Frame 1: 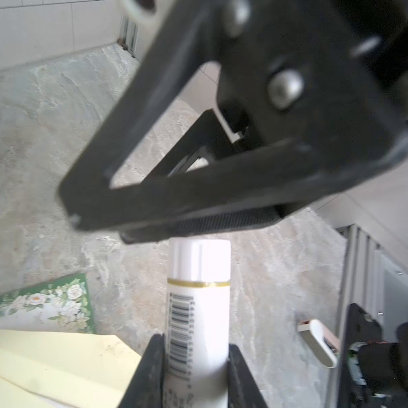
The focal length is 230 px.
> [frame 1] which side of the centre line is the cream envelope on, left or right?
left
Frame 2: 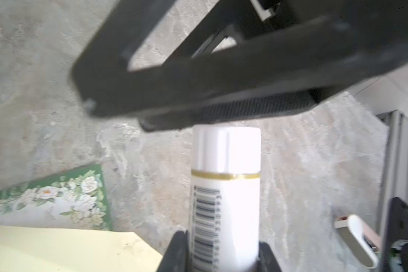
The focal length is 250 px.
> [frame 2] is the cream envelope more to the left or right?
left
